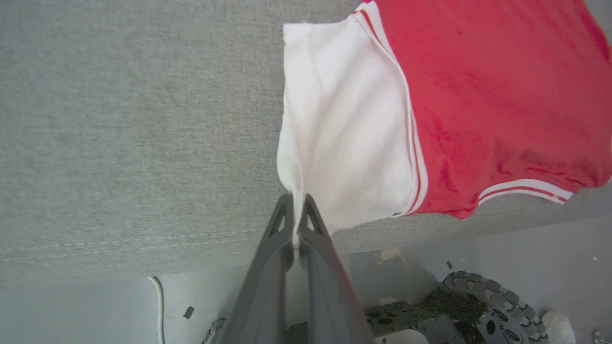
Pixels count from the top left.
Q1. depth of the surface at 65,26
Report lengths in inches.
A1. 4.8 in.

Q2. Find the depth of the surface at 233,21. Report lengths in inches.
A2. 5.7 in.

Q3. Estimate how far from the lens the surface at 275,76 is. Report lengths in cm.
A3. 15.4 cm.

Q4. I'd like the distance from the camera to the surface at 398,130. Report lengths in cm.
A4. 16.7 cm.

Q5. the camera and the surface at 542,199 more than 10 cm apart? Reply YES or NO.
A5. YES.

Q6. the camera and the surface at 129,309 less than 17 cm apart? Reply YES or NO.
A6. NO.

